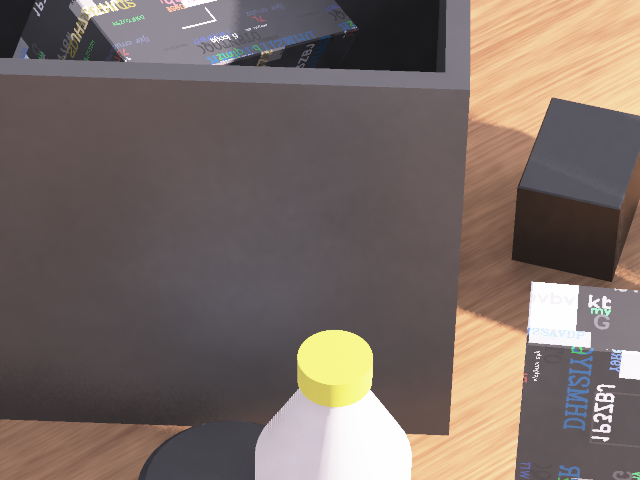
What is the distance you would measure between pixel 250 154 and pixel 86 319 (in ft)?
0.432

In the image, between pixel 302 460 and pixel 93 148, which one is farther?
pixel 93 148

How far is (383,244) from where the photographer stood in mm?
1289

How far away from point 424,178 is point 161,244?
4.92 inches

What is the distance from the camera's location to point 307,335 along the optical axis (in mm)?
1332

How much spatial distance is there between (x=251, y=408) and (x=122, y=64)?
0.699 ft

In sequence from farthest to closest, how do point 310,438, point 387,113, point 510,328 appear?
point 510,328 > point 387,113 > point 310,438

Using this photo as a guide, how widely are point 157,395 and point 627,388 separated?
0.265 metres

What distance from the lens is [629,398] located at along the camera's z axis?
120.1 centimetres

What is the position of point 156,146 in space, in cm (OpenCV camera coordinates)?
(-7.1, -4.1, 125.2)

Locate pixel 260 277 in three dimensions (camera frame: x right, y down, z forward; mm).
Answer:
(-27, 17, 1307)

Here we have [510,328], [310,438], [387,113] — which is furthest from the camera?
[510,328]

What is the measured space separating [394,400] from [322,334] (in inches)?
8.33

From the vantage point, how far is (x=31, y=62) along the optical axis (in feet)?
4.043

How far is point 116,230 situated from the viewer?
128.9 cm

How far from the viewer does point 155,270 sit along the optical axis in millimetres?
1306

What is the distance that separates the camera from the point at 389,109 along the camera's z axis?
1.232 metres

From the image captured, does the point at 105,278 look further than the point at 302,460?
Yes

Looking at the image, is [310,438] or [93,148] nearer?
[310,438]

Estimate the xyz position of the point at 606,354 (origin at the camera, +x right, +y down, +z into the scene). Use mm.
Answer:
(117, 47, 1184)

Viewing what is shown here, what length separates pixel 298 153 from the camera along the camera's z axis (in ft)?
4.108

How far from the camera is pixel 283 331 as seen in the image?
1331 mm
